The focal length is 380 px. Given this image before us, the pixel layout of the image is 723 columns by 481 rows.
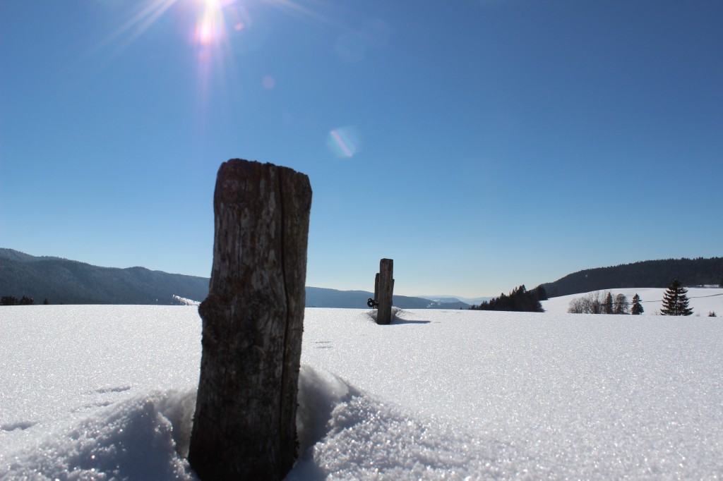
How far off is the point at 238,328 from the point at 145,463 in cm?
62

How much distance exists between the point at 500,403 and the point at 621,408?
0.76 meters

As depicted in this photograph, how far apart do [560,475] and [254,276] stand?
5.11 feet

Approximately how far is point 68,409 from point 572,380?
142 inches

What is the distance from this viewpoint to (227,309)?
1599 millimetres

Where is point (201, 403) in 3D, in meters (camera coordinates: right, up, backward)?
(-0.70, -0.71, -1.65)

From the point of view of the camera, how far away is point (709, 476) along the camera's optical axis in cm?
164

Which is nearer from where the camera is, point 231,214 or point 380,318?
point 231,214

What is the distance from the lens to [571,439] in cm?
199

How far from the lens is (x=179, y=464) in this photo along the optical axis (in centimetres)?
158

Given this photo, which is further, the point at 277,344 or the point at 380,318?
the point at 380,318

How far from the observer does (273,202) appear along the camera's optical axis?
5.37 ft

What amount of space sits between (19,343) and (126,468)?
14.6 feet

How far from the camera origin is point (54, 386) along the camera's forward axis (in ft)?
9.03

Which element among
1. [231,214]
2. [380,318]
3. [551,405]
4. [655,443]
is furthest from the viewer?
[380,318]

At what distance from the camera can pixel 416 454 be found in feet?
5.44

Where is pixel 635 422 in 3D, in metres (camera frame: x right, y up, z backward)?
(1.61, -1.07, -2.23)

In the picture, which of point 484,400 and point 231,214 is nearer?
point 231,214

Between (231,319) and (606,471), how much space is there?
1759 millimetres

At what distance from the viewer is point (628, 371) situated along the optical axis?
346 centimetres

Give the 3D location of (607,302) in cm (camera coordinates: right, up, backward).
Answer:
(4028, -1011, -6216)

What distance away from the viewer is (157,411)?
5.75 feet

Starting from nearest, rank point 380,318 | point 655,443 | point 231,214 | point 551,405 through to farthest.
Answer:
point 231,214, point 655,443, point 551,405, point 380,318
